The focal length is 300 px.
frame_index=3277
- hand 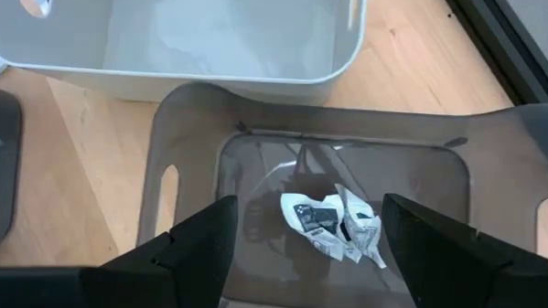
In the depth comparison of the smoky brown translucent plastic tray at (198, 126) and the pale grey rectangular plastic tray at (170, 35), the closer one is the smoky brown translucent plastic tray.
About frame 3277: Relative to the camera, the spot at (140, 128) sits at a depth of 0.229 m.
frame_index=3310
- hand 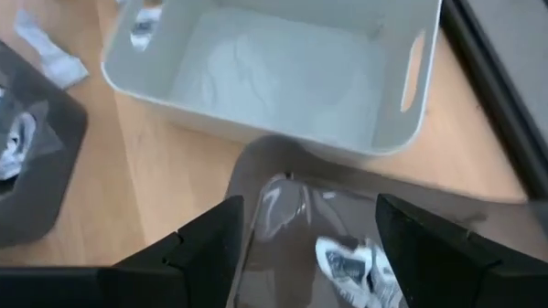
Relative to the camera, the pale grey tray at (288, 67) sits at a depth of 0.264 m.
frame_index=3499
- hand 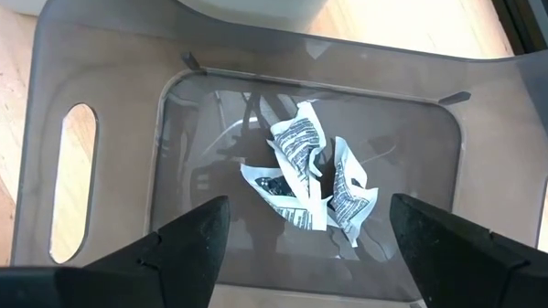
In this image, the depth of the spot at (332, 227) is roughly 0.171 m.
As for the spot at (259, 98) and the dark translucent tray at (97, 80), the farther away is the spot at (259, 98).
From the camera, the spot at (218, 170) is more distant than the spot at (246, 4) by 0.068 m.
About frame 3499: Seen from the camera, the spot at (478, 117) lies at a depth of 0.158 m.
